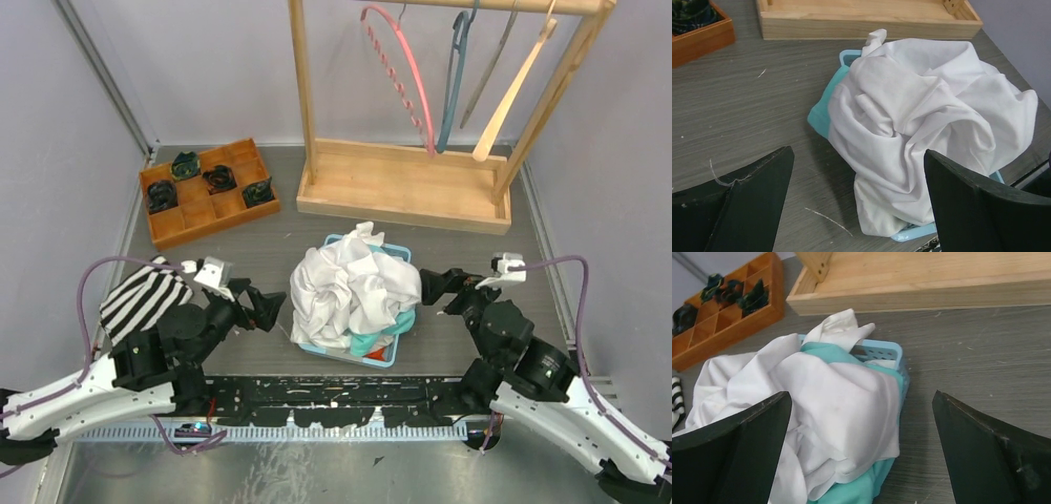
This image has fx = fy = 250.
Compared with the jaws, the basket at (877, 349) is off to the right.
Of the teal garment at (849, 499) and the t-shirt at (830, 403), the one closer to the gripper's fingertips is the t-shirt.
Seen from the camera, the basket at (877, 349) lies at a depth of thirty-five centimetres.
